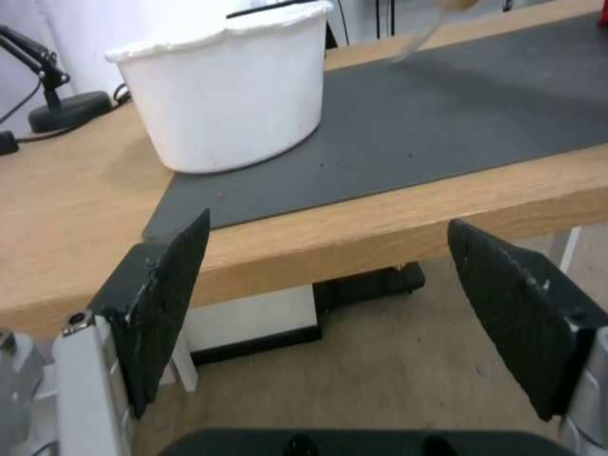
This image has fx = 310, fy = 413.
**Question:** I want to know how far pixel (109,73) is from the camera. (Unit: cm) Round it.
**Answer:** 79cm

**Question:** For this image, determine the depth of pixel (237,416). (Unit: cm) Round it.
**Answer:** 99cm

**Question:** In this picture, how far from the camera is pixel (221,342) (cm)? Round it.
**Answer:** 116cm

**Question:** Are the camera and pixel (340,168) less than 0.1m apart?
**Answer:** No

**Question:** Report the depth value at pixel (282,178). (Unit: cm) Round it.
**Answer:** 27cm

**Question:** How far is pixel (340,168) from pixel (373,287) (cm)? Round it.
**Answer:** 101cm

